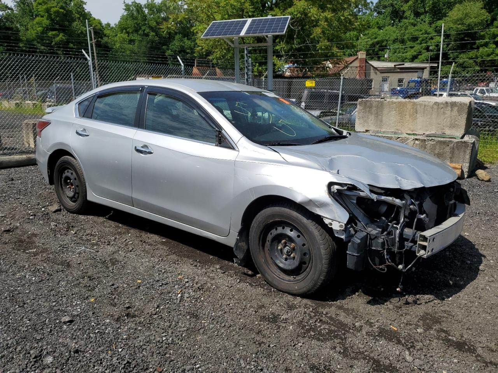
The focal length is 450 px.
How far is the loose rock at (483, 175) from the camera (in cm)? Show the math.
Edges: (475, 175), (490, 175)
Physical span ≈ 25.2 cm
Span in pixels = 490 − 475 = 15 px
Depth = focal length × physical span ÷ span in pixels = 450 × 25.2 ÷ 15 = 756.0 cm
